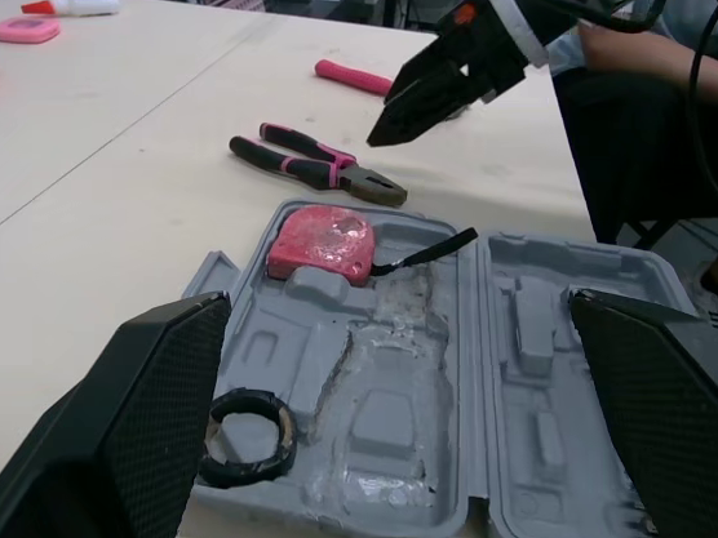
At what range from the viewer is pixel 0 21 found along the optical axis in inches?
25.78

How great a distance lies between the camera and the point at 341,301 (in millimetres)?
273

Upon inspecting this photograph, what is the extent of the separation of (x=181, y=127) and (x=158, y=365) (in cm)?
43.0

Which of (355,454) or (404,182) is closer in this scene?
(355,454)

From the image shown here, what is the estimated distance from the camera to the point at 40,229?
0.329 m

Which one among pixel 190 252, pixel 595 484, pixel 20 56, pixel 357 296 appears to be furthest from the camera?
pixel 20 56

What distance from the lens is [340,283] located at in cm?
27.9

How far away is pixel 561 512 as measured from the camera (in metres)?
0.196

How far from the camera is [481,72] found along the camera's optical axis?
30.4cm

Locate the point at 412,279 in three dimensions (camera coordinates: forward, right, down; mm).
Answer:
(299, 31, 6)

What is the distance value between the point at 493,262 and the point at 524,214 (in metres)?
0.085

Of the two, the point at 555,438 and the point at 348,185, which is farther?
the point at 348,185

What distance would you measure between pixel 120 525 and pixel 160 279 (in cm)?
25.5

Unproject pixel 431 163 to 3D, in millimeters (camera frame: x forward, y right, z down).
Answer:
(431, 62, -90)

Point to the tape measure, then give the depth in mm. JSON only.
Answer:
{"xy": [320, 239], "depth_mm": 299}

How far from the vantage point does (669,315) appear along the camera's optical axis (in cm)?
7.8

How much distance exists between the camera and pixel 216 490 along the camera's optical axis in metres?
0.184

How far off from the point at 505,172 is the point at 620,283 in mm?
154
